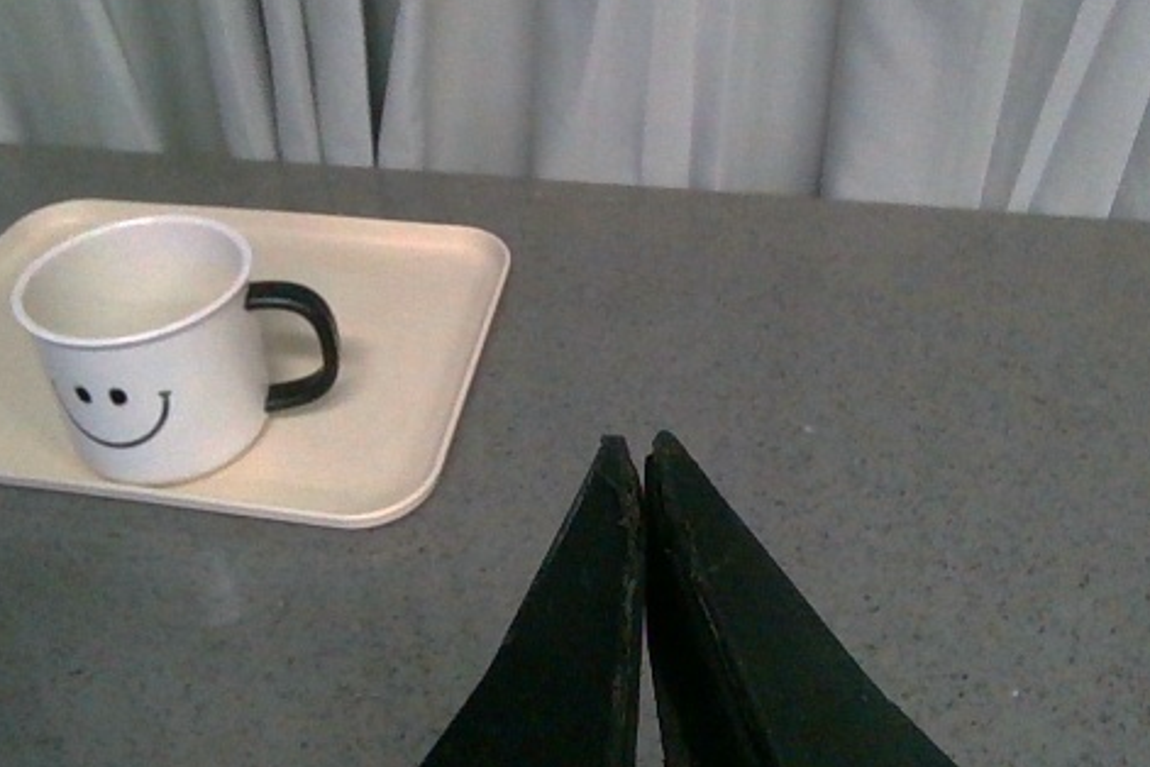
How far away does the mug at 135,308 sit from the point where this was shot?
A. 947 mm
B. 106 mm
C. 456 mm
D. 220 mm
C.
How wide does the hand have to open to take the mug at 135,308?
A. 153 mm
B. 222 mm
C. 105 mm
C.
